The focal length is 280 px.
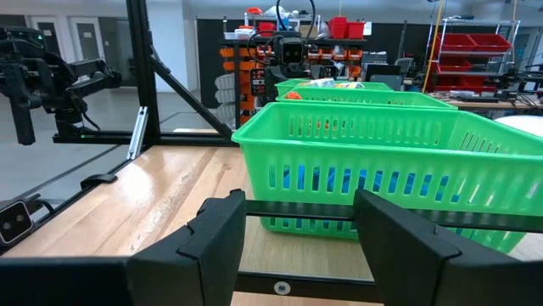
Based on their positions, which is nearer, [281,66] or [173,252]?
[173,252]

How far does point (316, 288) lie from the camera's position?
287 mm

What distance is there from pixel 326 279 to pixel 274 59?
426 mm

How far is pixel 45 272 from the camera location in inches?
1.36

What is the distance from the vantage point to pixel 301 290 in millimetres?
288

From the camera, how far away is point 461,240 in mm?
66

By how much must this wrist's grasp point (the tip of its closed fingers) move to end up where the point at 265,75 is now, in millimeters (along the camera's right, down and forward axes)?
(-27, -178, 448)

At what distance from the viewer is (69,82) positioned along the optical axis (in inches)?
28.49

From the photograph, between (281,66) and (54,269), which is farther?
(281,66)

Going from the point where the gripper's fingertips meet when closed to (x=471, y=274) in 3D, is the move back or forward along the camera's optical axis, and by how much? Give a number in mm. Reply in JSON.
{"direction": "back", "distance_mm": 58}

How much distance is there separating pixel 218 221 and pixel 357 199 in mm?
54

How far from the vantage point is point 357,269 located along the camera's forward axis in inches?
12.55

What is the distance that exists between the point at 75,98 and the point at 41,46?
0.14 meters

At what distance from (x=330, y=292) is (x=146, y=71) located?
65.6 centimetres

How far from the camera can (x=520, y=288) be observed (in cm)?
4.2

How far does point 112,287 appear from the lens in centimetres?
3.5

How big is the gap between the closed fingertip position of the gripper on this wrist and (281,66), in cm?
49.4

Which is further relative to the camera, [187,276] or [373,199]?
[373,199]

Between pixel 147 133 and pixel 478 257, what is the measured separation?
797mm

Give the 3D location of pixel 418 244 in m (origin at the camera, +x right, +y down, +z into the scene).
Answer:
(0.035, 0.022, 0.066)

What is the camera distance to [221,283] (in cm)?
7.5

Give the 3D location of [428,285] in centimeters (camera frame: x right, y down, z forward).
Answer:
(3.6, 3.0, 6.3)

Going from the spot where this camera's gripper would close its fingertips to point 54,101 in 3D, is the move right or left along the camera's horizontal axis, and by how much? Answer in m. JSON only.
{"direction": "left", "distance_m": 0.593}

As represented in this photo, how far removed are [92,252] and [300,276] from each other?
0.897 ft

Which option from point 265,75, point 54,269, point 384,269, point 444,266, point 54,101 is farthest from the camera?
point 54,101

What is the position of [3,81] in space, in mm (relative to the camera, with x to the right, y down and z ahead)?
(-568, -153, 571)

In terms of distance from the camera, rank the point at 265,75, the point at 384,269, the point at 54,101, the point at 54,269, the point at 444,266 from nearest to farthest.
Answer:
the point at 54,269, the point at 444,266, the point at 384,269, the point at 265,75, the point at 54,101
